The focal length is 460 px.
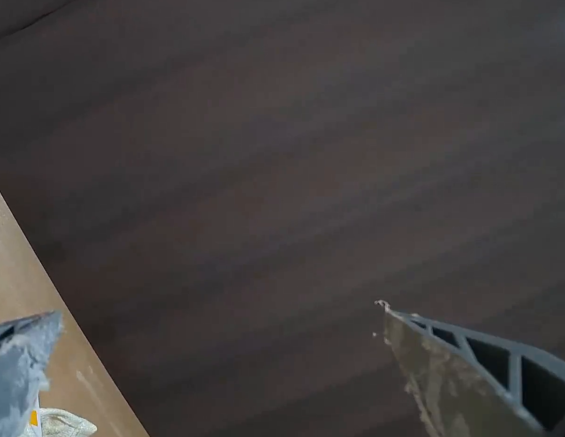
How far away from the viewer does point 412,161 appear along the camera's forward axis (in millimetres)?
1001

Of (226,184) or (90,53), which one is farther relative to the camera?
(226,184)

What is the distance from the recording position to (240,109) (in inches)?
35.70

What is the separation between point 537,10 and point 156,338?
3.722ft

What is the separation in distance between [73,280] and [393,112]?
784mm

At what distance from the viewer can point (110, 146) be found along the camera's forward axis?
34.87 inches

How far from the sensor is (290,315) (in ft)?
3.51

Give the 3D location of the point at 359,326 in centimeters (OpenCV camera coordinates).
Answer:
(18.6, 25.8, 110.8)

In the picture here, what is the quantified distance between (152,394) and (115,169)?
56.3 centimetres

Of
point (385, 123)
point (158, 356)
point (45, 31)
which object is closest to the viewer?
point (45, 31)

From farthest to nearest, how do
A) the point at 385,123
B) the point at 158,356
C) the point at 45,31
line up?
the point at 158,356
the point at 385,123
the point at 45,31

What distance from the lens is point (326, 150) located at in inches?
37.84

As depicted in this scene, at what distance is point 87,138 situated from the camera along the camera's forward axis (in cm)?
87.2

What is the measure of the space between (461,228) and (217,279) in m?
0.57

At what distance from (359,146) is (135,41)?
50.2 centimetres

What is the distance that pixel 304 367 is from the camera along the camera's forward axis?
1.12 meters

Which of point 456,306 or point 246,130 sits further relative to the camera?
point 456,306

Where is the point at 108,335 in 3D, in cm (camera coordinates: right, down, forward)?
(-39.7, 27.6, 102.3)

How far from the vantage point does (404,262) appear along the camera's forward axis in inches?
42.31

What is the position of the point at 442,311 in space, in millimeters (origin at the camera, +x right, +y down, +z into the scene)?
(394, 228, 1138)

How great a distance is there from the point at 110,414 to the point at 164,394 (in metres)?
0.73

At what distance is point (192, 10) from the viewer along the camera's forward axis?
0.83 metres
